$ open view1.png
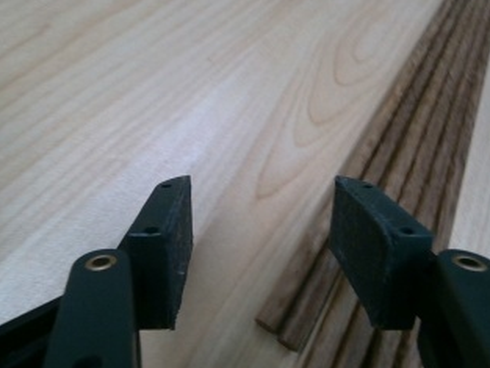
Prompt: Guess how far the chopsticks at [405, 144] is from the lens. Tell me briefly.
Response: Around 15.0 cm.

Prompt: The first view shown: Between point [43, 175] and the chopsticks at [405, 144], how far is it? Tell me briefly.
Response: About 14.5 cm, straight-line.

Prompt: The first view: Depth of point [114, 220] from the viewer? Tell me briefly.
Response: Roughly 11.5 cm.

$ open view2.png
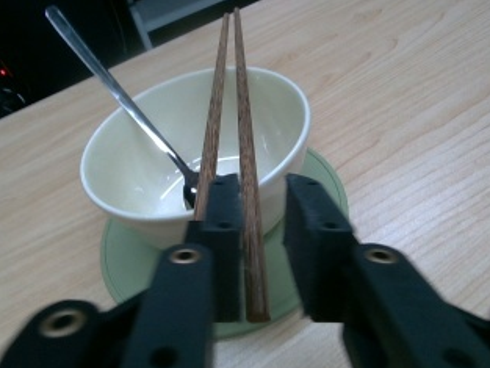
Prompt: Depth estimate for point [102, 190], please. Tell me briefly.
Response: Depth: 17.3 cm.

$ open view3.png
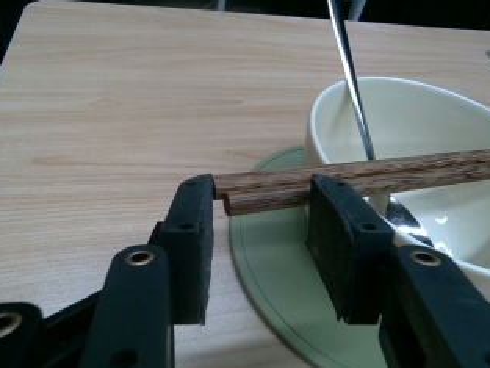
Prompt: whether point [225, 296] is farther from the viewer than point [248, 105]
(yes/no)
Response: No.

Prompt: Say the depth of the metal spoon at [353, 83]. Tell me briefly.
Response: About 17.4 cm.

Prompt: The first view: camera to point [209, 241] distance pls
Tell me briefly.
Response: Approximately 11.7 cm.

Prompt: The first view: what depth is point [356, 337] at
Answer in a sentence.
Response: I'd estimate 10.8 cm.

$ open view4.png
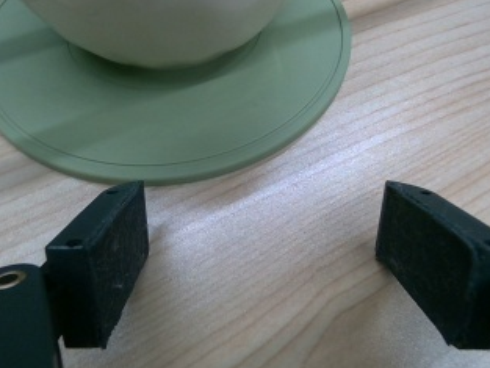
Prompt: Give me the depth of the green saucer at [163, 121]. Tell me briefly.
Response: Somewhere near 12.1 cm.

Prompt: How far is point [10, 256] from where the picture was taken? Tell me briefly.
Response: 10.0 cm from the camera.

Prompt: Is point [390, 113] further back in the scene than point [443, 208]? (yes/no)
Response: Yes.

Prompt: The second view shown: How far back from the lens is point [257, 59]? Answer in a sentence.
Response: Its depth is about 36.3 cm.

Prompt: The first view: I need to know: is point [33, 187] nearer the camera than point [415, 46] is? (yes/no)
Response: Yes.

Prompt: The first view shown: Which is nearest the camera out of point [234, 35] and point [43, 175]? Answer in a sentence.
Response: Point [43, 175] sits closer.

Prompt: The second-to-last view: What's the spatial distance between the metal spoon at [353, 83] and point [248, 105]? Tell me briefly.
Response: Roughly 10.9 cm in a straight line.

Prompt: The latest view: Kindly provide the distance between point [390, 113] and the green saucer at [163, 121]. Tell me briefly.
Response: Roughly 8.5 cm.

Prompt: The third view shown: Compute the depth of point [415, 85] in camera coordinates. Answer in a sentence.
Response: That's 18.9 cm.

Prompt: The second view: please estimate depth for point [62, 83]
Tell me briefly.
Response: Looks like 160.8 cm.

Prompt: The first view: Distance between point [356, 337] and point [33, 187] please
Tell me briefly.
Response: Straight line: 11.9 cm.

